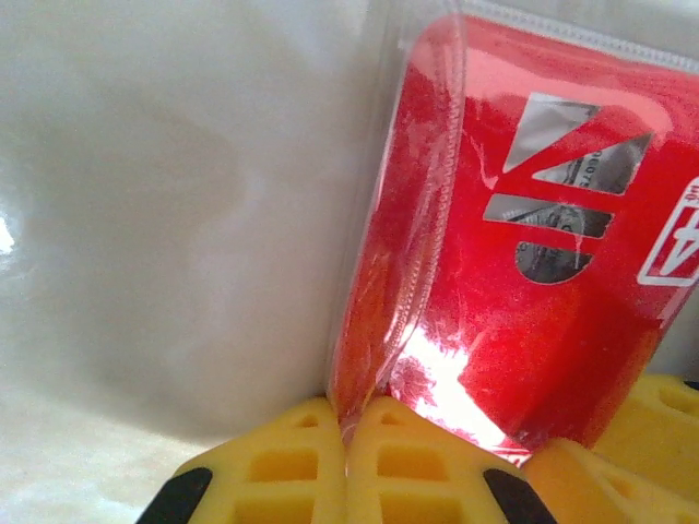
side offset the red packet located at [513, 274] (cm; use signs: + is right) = 3.0
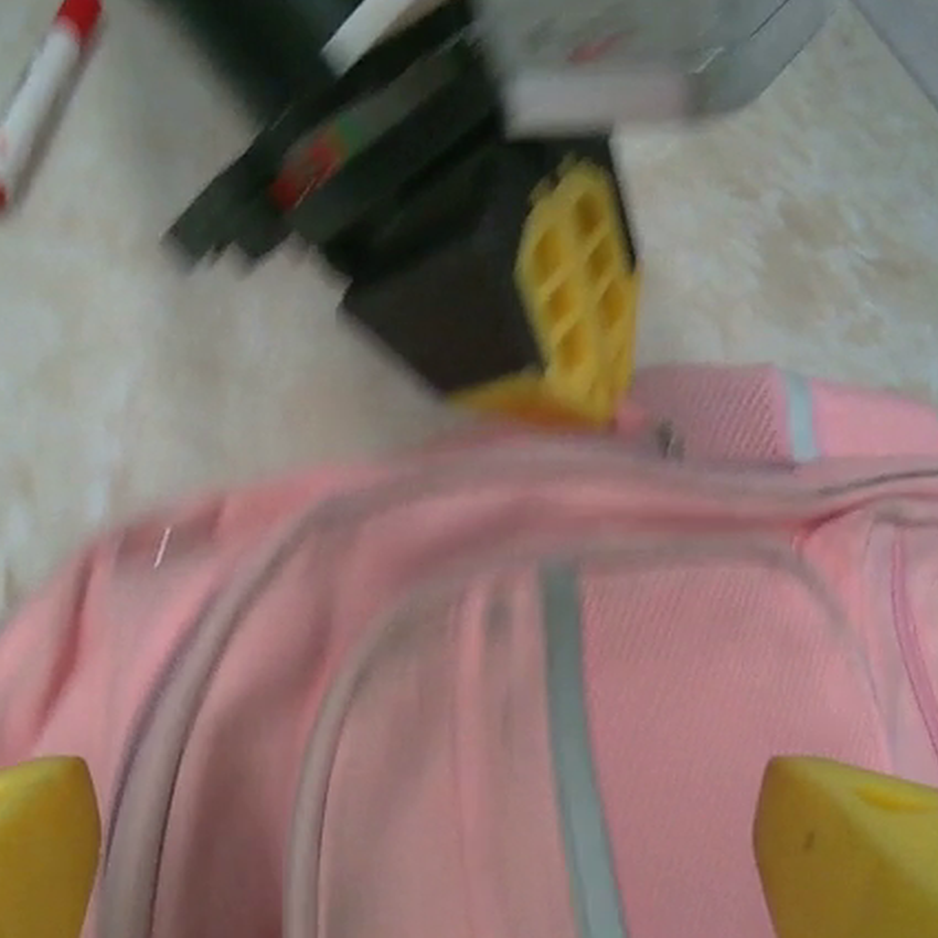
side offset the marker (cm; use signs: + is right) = -15.8
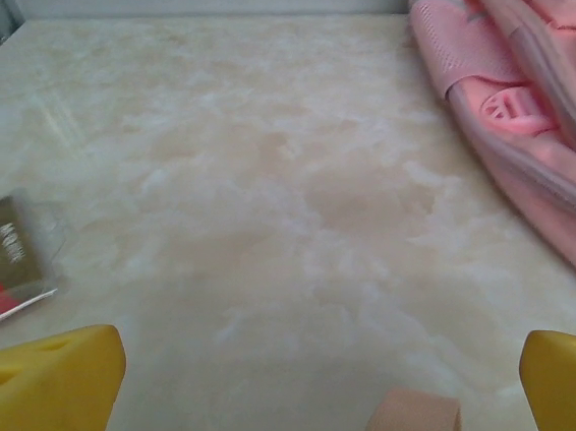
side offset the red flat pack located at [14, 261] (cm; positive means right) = -14.4
